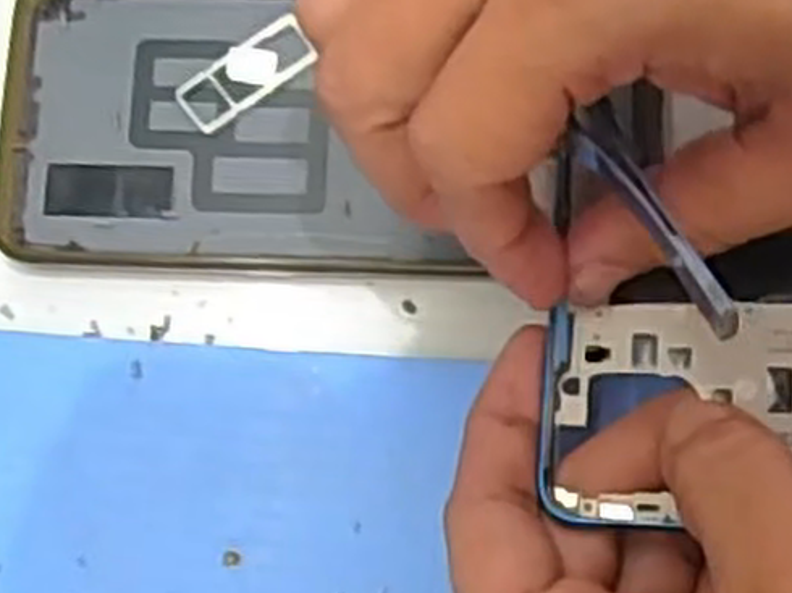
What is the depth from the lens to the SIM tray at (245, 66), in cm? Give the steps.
Edges: (185, 117), (305, 33)
Real size across the line of sight ~ 3.8 cm
Size in pixels = sqrt((305 - 185)**2 + (117 - 33)**2) = 146 px
Focal length ~ 1250 px
Depth = focal length * real size / size in pixels = 1250 * 3.8 / 146 = 32.5 cm
